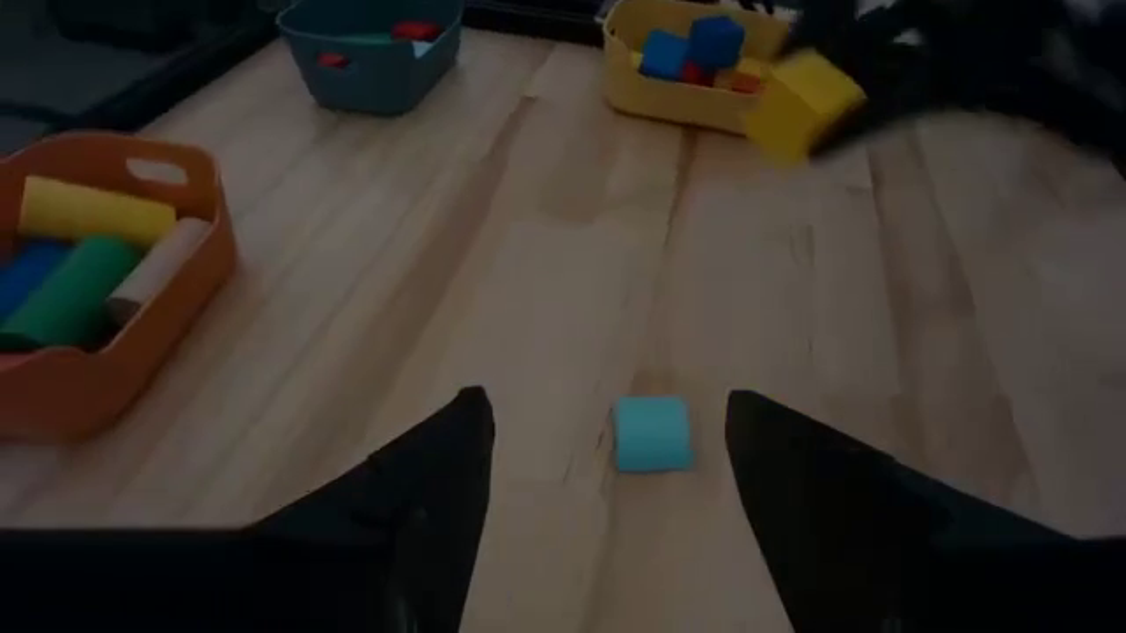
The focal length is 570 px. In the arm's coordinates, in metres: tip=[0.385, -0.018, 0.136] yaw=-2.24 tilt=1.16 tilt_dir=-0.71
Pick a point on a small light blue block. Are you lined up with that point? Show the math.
Small light blue block: at (651, 433)
Where the gripper would land if lowered vertically: below the image
Error right in the image ~ 0.035 m
Error up in the image ~ 0.077 m
Image right, in the arm's axes = (cos(yaw), sin(yaw)) = (cos(-2.24), sin(-2.24)) = (-0.620, -0.784)
Image up, in the arm's axes = (-sin(yaw), cos(yaw)) = (0.784, -0.620)
Move = error right * image right + error up * image up = 0.035 * (-0.620, -0.784) + 0.077 * (0.784, -0.620) = (0.039, -0.075) m
Target = tip + move = (0.385, -0.018) + (0.039, -0.075) = (0.424, -0.093) m
Length of the move = sqrt(0.039**2 + (-0.075)**2) = 0.085 m
Lined up (within 0.02 m)? 0.085 >= 0.02, so no
